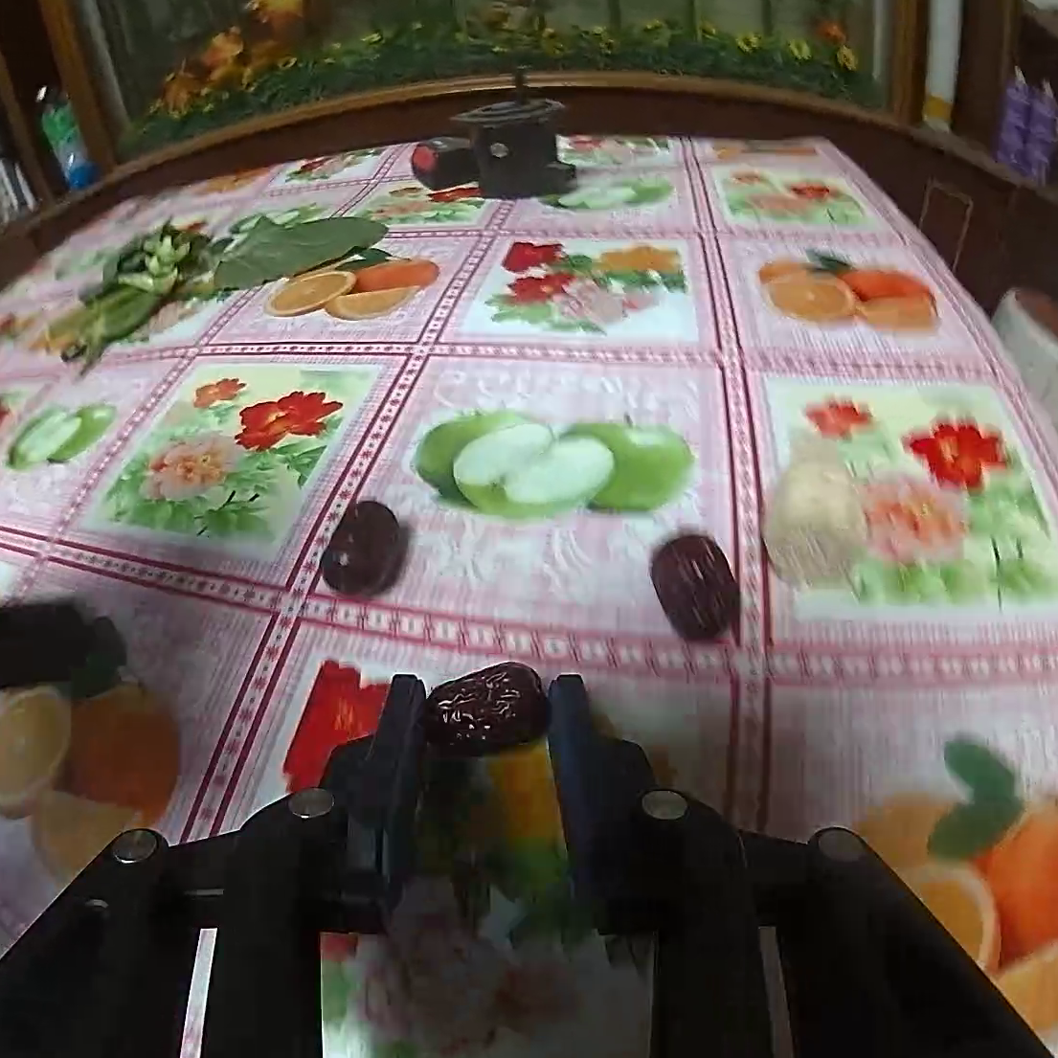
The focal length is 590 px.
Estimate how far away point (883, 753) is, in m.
0.103
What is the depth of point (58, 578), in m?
0.176
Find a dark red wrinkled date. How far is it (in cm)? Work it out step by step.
Position in the image: (483, 708)
Endpoints: (475, 671), (495, 755)
Size in the image = √((495 - 475)² + (755 - 671)²) = 86 px
True size ≈ 1.9 cm
Depth = focal length × true size / size in the image = 590 × 1.9 / 86 = 13.0 cm
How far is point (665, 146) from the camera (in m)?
0.373
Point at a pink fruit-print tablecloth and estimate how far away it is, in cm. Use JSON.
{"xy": [581, 574], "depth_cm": 15.2}
